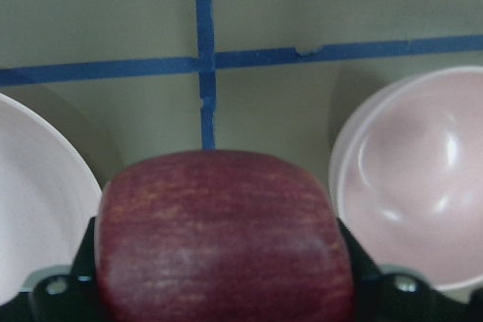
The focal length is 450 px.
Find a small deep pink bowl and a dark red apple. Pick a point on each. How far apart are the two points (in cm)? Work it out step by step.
Small deep pink bowl: pixel (408, 158), depth: about 29.5 cm
Dark red apple: pixel (224, 257), depth: about 11.2 cm
Offset across the image: about 13.8 cm
Depth offset = 29.5 - 11.2 = 18.3 cm
Straight-line distance = sqrt(offset across the image^2 + depth offset^2) = sqrt(13.8^2 + 18.3^2) = 22.9 cm
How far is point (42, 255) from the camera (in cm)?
27.7
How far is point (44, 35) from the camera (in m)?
0.253
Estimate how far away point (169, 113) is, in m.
0.271
